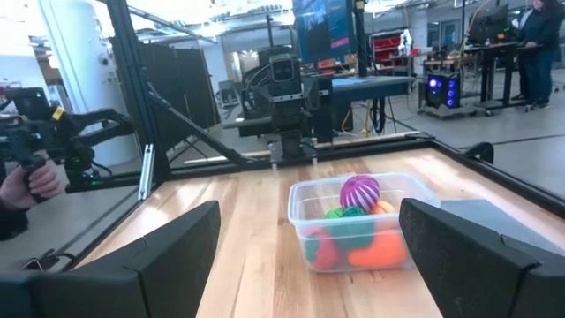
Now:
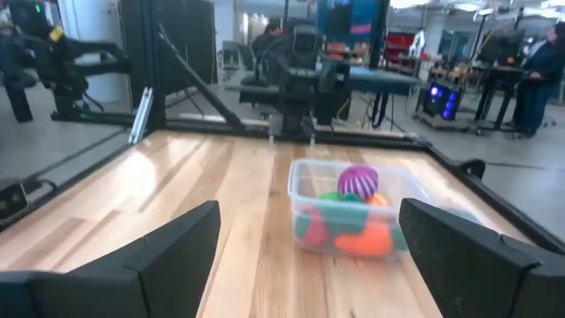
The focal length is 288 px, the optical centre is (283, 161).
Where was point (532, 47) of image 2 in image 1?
[521, 18]
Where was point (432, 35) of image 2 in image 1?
[417, 31]
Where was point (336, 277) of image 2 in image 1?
[355, 295]
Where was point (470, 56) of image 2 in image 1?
[460, 41]
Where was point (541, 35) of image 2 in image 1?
[527, 5]
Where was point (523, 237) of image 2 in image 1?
[548, 215]
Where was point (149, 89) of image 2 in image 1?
[150, 145]
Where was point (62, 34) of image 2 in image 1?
[63, 113]
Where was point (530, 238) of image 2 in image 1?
[557, 214]
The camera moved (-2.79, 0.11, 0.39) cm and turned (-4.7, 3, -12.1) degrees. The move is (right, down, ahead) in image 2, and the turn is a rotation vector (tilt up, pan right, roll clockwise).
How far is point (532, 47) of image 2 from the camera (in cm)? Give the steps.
In image 1: (521, 18)
Lens distortion: small
Corrected for the turn = (521, 18) rotated by (4.7, -3, 12.1) degrees = (531, 47)
Shift in x = 531 − 532 = -1 px, too small to triangulate
Depth ≈ 361.8 cm
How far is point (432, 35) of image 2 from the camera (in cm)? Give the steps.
In image 1: (417, 31)
Lens distortion: small
Corrected for the turn = (417, 31) rotated by (4.7, -3, 12.1) degrees = (430, 36)
Shift in x = 430 − 432 = -2 px, too small to triangulate
Depth ≈ 440.9 cm
